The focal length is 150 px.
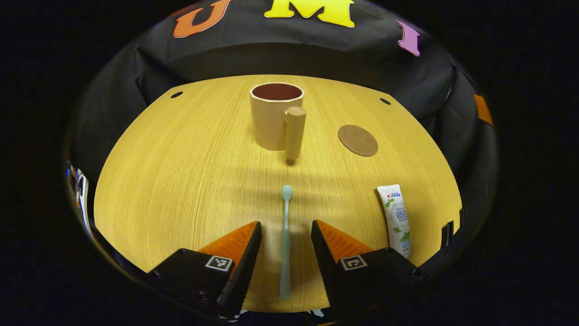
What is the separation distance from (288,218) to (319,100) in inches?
12.90

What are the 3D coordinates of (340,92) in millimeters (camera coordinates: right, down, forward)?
(167, -267, 392)

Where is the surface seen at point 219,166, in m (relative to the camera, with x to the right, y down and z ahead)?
(-0.104, 0.002, 0.200)

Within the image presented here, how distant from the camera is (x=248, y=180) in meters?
0.192

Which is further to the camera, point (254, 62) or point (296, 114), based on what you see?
point (254, 62)

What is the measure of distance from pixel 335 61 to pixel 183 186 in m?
0.654

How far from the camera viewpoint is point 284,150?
8.96 inches

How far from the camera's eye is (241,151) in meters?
0.220

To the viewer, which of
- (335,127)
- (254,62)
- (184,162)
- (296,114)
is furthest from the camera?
(254,62)

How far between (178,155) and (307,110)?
0.284 meters

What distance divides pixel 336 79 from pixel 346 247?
0.637 meters

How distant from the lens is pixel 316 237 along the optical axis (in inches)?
4.67

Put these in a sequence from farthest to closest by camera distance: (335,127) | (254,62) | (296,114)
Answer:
1. (254,62)
2. (335,127)
3. (296,114)

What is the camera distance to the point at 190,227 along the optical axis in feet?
0.466

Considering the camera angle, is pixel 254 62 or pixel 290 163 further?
pixel 254 62

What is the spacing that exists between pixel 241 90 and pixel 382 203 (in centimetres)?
44.6

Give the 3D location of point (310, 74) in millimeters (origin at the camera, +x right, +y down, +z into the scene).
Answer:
(86, -413, 464)

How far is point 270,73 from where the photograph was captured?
45.4cm

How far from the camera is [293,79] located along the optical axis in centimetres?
41.1

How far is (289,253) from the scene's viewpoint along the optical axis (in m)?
0.138

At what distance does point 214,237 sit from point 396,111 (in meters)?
0.635

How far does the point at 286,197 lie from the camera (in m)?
0.179

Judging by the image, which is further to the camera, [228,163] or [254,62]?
[254,62]
